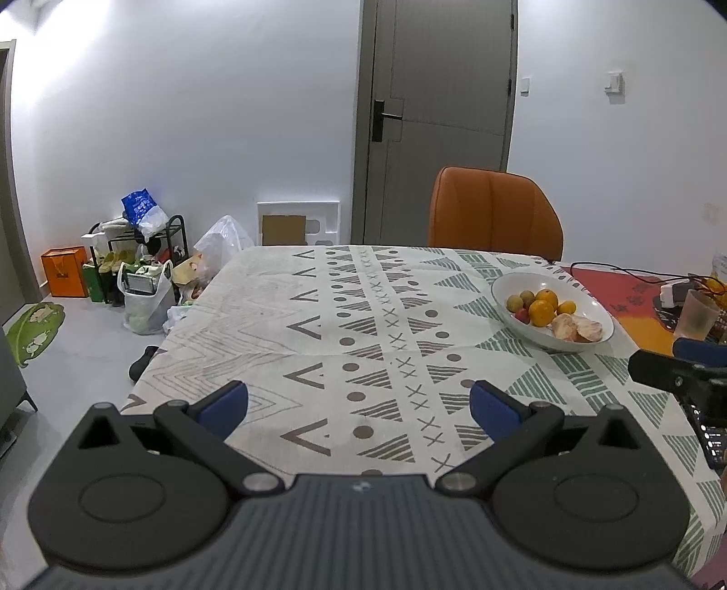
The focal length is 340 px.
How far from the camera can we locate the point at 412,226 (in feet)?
6.239

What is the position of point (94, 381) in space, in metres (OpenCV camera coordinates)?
(-1.273, 0.373, 1.214)

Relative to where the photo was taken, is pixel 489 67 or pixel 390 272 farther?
pixel 489 67

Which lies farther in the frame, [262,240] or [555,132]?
[262,240]

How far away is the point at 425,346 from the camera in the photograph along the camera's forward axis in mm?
412

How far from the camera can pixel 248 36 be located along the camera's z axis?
129.0 cm

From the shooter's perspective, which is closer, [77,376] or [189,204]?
[77,376]

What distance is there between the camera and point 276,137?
1606 mm

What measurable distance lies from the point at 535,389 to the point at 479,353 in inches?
3.39

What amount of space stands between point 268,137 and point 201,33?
777 millimetres

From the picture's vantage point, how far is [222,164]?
1.642 m

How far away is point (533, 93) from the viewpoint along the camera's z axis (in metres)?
1.353

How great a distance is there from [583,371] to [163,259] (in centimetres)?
194.4

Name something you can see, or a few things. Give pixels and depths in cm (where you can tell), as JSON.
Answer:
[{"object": "rack", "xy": [182, 232], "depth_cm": 176.5}, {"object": "cup", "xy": [697, 315]}]

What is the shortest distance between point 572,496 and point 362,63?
1.891 meters

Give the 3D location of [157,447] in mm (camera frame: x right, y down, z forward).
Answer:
(-60, 43, 81)

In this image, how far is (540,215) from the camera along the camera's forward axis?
0.930 meters

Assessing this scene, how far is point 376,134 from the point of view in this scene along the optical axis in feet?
5.381
